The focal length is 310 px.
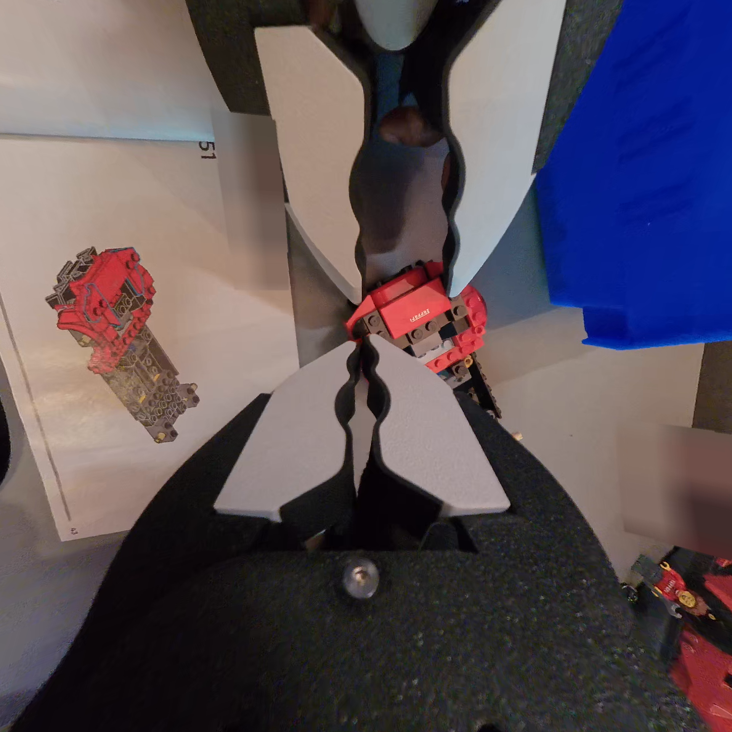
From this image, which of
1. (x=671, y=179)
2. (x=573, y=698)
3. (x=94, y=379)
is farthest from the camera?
(x=94, y=379)

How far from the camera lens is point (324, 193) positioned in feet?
0.331

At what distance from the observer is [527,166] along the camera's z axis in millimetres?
94

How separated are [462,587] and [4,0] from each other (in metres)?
0.225

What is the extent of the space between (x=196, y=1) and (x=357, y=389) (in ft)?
0.484

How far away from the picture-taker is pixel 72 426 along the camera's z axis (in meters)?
0.147

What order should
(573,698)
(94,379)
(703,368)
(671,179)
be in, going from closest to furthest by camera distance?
(573,698), (671,179), (94,379), (703,368)

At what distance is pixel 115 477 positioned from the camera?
15.6 centimetres

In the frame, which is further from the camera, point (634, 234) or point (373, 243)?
point (373, 243)

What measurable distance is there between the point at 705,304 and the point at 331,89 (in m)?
0.137

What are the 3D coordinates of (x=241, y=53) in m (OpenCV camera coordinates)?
(-0.031, -0.077, 0.076)

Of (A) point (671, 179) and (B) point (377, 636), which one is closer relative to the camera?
(B) point (377, 636)

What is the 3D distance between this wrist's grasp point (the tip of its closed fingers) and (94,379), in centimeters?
12.8

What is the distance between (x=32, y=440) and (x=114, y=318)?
7.1cm

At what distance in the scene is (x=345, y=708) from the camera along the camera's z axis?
38mm

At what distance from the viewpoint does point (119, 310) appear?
14.1 cm

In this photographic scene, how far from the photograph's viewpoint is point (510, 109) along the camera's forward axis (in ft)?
0.274

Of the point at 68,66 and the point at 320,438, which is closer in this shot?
the point at 320,438

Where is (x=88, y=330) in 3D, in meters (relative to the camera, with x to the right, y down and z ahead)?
(-0.127, -0.016, 0.140)

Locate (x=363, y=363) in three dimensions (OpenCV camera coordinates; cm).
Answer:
(-0.1, -0.1, 12.5)

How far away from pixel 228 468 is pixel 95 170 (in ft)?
0.475

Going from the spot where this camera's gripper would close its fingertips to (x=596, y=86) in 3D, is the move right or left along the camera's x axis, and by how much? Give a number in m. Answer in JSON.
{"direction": "right", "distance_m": 0.091}

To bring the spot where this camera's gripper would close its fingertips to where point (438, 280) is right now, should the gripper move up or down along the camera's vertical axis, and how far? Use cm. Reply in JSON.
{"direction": "up", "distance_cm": 3.0}

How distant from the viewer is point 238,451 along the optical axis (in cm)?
7.6

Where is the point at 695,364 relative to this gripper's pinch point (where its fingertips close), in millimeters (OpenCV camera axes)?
(246, 9, 84)

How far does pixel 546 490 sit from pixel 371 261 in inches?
5.18

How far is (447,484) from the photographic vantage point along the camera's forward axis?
6.8cm
